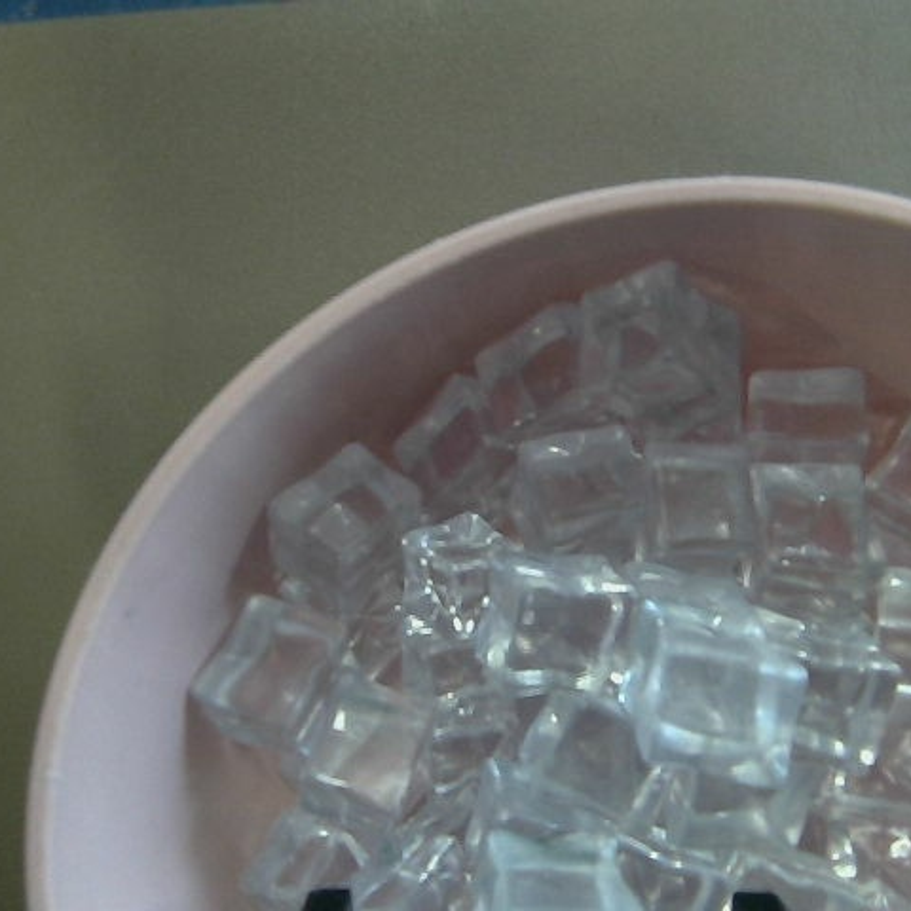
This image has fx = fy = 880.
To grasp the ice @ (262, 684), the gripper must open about 2.2 cm.
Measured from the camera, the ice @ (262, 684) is 17.1 cm away.
